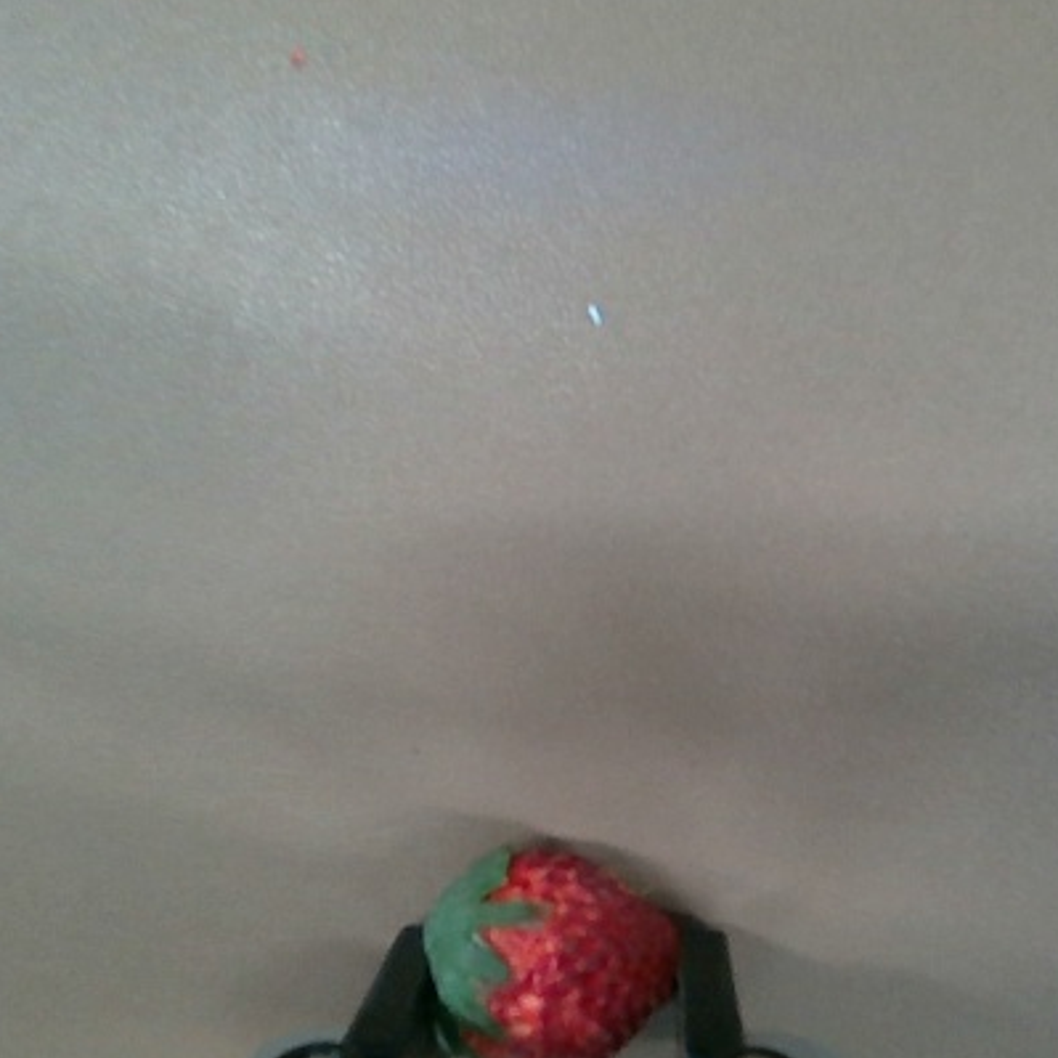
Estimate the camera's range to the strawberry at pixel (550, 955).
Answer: About 5 in.
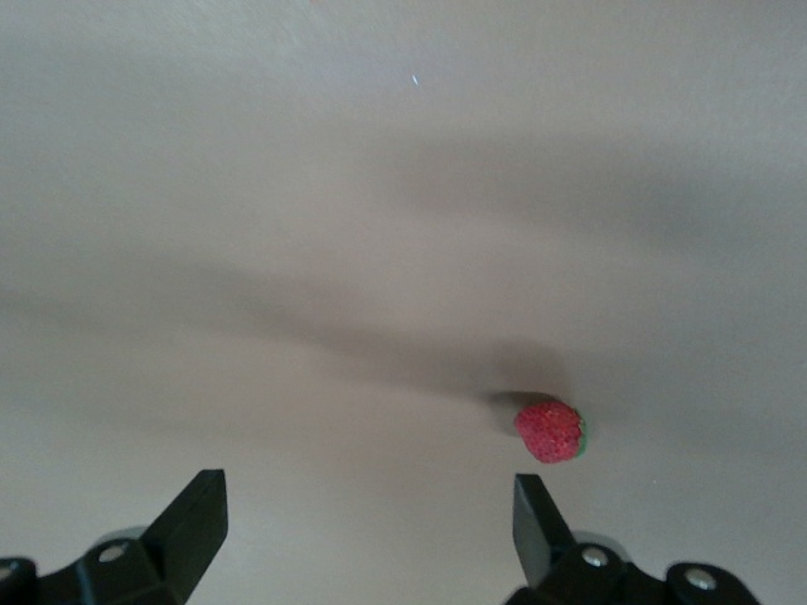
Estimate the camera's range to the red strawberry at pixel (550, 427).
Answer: About 10 in.
